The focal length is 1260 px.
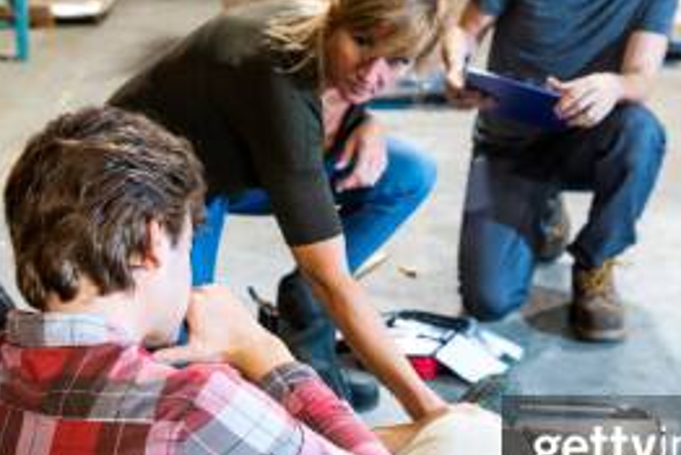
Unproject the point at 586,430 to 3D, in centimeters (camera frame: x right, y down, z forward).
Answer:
(56, 46, 283)

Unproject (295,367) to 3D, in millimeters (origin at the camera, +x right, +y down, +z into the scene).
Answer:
(-69, 214, 1913)

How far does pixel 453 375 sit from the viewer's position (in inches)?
134

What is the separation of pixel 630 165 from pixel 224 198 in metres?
1.31

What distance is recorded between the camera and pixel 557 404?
289 centimetres

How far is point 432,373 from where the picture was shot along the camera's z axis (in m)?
3.39

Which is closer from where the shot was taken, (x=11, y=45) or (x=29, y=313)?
(x=29, y=313)

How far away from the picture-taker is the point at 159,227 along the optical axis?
1.56 m

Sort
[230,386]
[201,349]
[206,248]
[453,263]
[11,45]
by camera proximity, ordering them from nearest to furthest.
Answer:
1. [230,386]
2. [201,349]
3. [206,248]
4. [453,263]
5. [11,45]

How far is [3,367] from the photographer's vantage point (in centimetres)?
149

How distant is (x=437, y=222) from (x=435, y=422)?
106 inches

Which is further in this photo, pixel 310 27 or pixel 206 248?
pixel 206 248

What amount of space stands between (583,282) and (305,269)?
4.75 ft

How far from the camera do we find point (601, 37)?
3.85 m

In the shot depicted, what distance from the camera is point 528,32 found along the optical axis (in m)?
3.86

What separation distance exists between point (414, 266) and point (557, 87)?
40.9 inches

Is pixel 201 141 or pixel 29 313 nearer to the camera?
pixel 29 313

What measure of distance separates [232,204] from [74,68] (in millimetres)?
4742

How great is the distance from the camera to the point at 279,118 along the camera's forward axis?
2.52 meters

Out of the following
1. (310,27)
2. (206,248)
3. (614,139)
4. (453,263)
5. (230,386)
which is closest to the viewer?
(230,386)

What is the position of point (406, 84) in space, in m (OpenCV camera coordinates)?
(0.36, -0.77, 6.85)

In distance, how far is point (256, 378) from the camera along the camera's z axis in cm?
191

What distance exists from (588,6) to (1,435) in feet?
9.00
